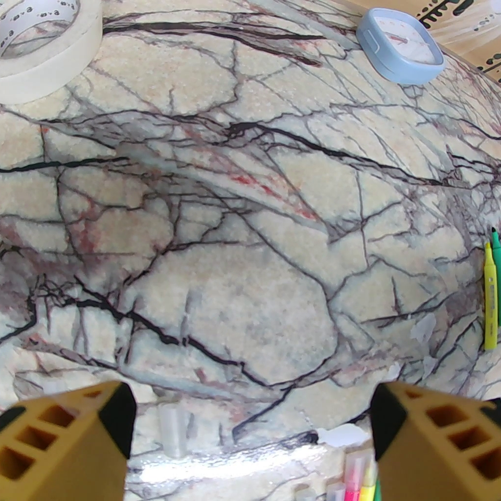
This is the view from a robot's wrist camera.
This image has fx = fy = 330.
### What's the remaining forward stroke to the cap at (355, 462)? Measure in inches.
1.4 in

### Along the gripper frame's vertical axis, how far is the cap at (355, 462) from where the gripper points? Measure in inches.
6.4 in down

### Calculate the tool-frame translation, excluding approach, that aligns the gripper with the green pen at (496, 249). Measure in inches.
11.6 in right / 2.4 in down

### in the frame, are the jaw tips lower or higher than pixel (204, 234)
Lower

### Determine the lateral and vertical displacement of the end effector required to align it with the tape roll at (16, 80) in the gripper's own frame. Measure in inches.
5.8 in left / 4.3 in up

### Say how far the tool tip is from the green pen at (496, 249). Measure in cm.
35.2 cm

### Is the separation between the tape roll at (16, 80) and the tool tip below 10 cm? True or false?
False

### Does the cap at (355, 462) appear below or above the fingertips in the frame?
Below

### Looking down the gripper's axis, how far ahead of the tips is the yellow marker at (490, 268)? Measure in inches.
6.5 in

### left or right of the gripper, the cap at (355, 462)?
Right

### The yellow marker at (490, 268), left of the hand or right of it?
Right

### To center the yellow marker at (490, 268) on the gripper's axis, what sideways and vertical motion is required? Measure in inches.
10.7 in right / 2.9 in down

